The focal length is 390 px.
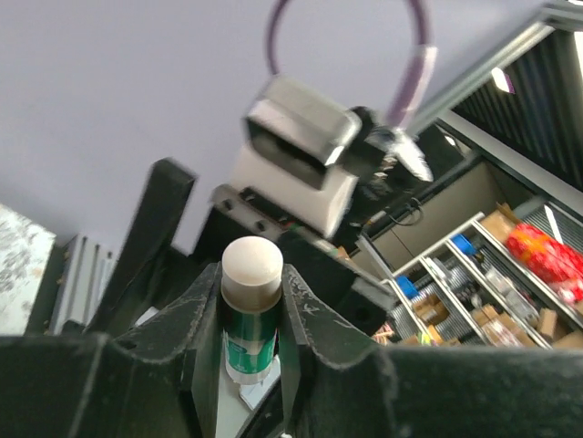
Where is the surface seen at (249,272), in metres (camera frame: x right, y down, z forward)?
(-0.012, 0.015, 0.110)

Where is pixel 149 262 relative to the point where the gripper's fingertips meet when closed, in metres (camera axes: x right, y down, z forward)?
(-0.054, 0.001, 0.039)

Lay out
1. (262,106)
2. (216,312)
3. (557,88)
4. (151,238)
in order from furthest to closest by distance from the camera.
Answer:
(557,88) → (151,238) → (262,106) → (216,312)

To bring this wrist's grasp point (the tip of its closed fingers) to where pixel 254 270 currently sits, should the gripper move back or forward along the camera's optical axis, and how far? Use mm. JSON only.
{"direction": "back", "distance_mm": 38}

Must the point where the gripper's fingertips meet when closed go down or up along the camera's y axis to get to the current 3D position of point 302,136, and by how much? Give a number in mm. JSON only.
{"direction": "up", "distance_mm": 53}

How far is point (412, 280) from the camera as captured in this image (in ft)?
14.38

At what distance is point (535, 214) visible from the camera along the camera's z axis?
14.241ft

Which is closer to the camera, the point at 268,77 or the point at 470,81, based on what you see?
the point at 268,77

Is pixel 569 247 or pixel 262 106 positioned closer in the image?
pixel 262 106

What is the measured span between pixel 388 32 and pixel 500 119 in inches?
175.89

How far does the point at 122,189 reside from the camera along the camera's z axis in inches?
28.29

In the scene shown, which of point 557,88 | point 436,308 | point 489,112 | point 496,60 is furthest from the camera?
point 489,112

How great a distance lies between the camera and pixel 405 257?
15.766 ft

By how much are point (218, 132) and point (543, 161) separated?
464.1 centimetres

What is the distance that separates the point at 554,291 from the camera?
11.271ft

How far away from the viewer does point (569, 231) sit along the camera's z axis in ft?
13.45

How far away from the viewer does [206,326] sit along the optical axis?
0.09m

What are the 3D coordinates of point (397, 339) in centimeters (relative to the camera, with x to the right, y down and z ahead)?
(106.7, 122.8, 407.1)

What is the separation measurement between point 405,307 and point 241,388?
11.668ft

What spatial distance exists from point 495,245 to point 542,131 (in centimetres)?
120.6

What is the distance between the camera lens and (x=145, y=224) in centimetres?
18.8

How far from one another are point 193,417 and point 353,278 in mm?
120

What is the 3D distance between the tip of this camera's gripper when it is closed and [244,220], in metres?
0.05

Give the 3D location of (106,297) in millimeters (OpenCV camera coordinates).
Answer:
(-89, 38, 179)

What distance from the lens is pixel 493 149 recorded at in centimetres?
489.1

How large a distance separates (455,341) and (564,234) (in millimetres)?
1563
